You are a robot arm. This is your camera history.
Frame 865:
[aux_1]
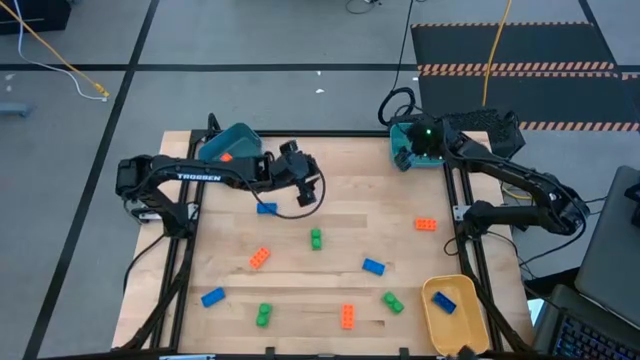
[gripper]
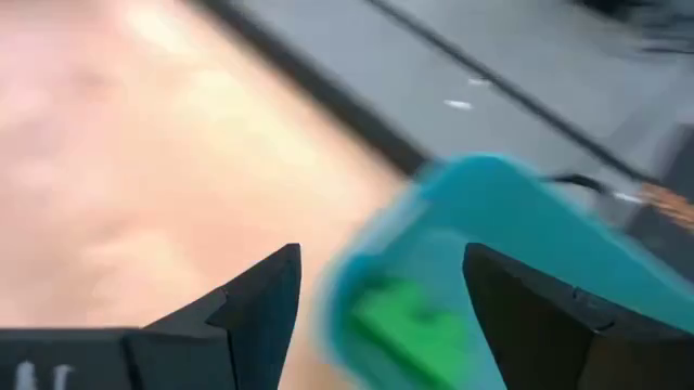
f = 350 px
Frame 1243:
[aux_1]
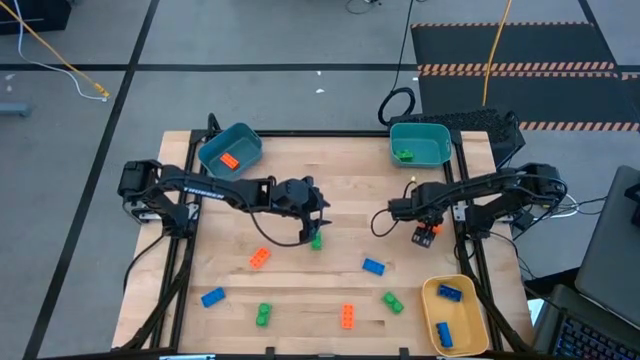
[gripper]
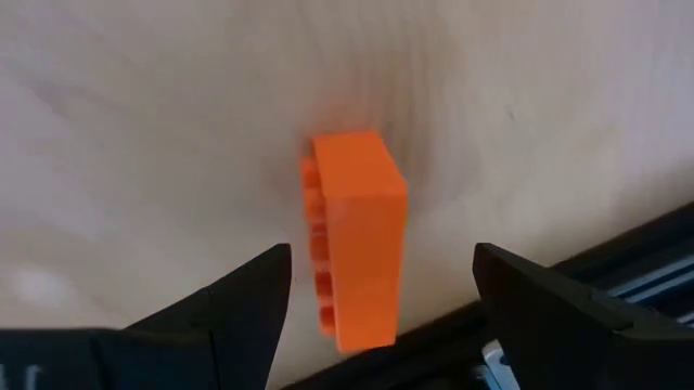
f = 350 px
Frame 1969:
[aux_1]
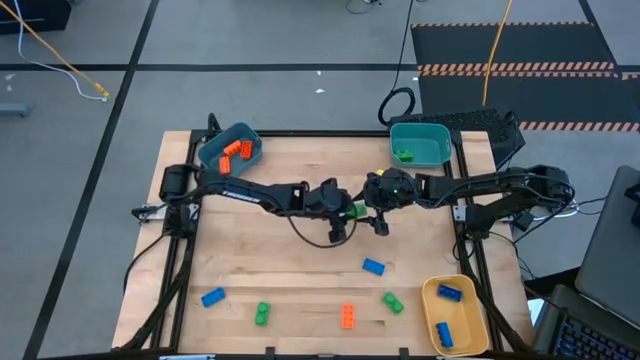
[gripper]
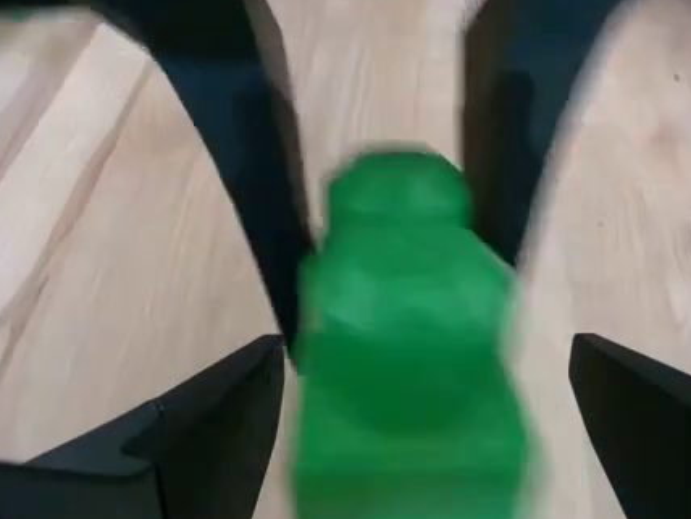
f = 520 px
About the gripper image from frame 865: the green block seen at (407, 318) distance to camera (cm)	22.2
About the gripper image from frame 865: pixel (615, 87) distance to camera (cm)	156.4
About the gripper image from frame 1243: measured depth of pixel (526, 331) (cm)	8.0
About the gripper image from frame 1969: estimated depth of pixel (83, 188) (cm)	26.7
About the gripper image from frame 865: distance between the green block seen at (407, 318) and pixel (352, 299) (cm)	3.7
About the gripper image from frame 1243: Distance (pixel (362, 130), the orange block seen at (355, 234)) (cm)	3.5
